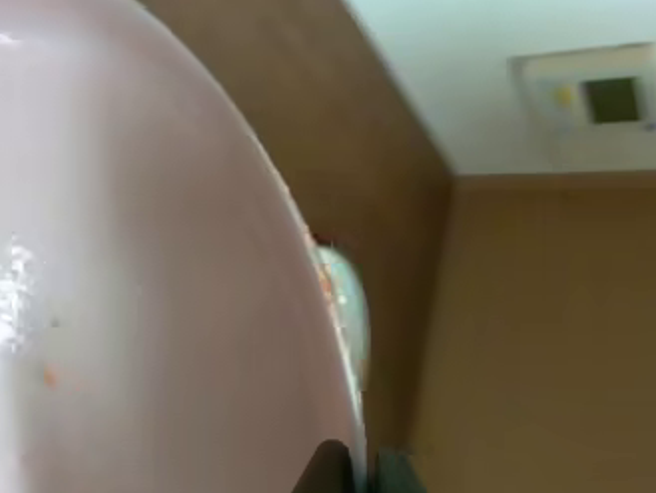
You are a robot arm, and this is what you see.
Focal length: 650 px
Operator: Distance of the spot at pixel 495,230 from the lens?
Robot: 818 millimetres
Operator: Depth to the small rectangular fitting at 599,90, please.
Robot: 645 millimetres
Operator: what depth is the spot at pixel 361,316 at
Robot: 633 millimetres
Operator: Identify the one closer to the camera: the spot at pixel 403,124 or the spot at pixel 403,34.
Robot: The spot at pixel 403,34
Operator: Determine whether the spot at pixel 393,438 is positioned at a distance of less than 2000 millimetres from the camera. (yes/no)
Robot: Yes
